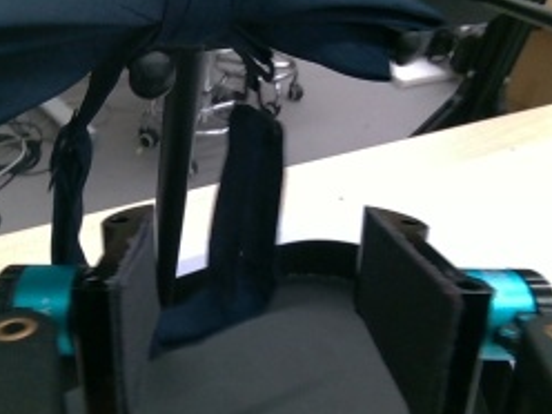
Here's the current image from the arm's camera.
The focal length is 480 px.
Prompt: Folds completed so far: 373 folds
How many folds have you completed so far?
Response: I have completed 373 folds so far.

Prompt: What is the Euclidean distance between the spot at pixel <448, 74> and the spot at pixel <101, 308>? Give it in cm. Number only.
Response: 246.1

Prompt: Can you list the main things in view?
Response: Navy fabric, a black post, a tabletop, wheeled chair bases, gripper fingers

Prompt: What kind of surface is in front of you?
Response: A pale tabletop

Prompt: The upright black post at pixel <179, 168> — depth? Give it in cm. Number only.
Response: 16.8

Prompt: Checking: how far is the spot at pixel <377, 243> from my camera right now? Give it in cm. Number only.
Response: 10.4

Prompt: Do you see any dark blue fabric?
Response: Yes, there is dark blue fabric in view.

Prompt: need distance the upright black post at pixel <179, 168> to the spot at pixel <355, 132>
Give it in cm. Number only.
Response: 174.1

